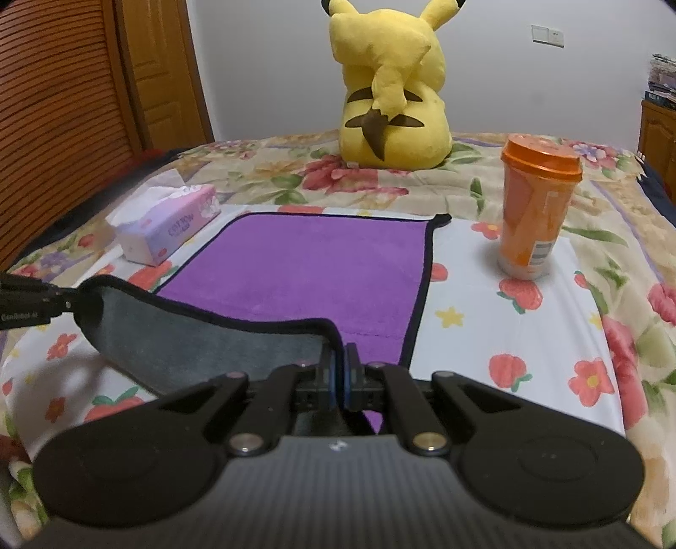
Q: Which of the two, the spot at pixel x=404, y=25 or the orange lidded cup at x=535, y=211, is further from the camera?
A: The spot at pixel x=404, y=25
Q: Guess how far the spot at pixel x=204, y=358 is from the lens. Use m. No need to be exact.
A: 0.18 m
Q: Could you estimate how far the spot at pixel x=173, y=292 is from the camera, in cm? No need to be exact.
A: 33 cm
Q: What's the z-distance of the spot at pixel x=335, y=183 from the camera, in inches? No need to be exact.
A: 23 in
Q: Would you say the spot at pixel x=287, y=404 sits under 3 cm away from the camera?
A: No
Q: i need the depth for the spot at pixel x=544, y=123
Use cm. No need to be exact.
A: 120 cm
